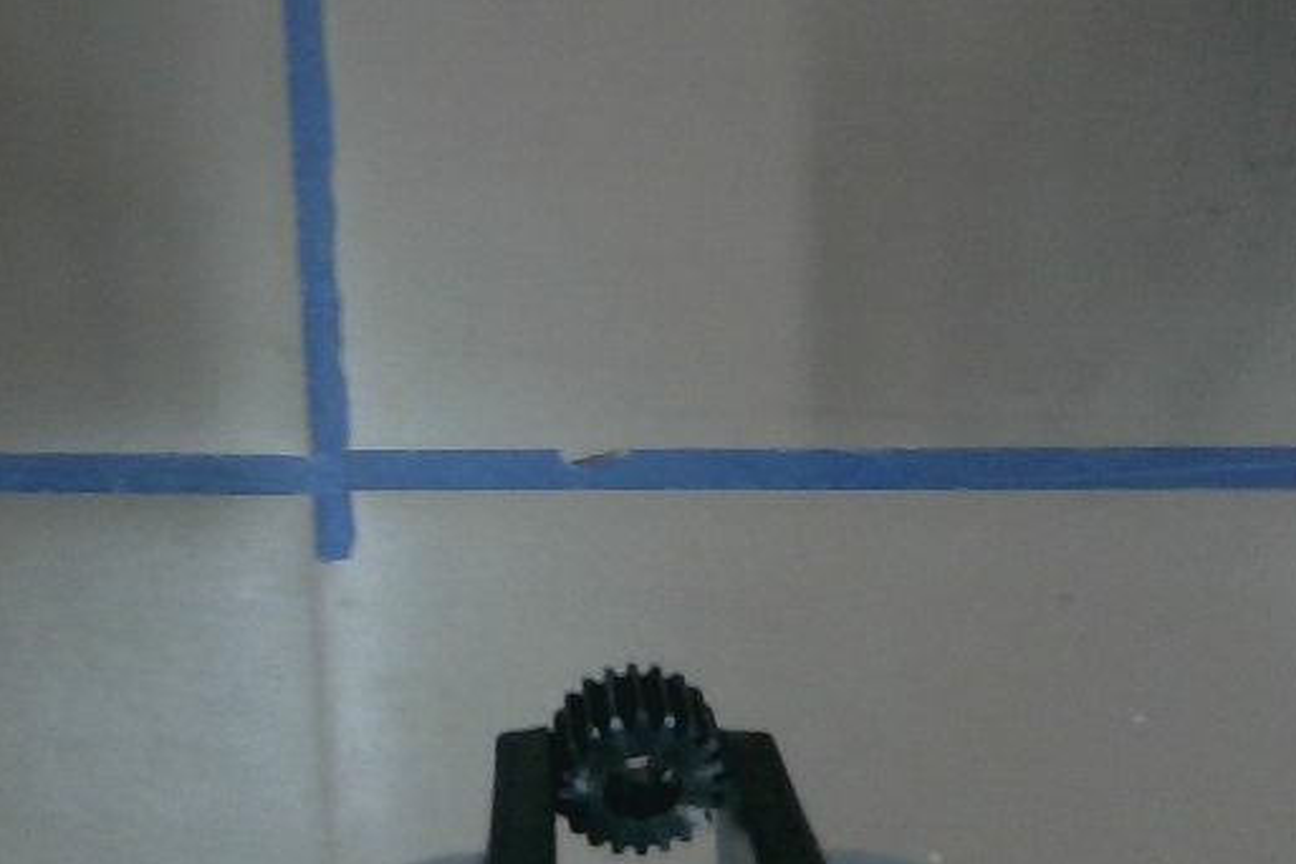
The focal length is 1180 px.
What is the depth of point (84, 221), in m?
0.274
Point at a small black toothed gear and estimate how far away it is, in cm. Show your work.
Location: (635, 736)
Edges: (633, 665), (643, 852)
Span in pixels = sqrt((643 - 633)^2 + (852 - 665)^2) = 187 px
True span ≈ 2.4 cm
Depth = focal length * true span / span in pixels = 1180 * 2.4 / 187 = 15.1 cm
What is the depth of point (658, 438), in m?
0.276
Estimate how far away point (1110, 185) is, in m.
0.261
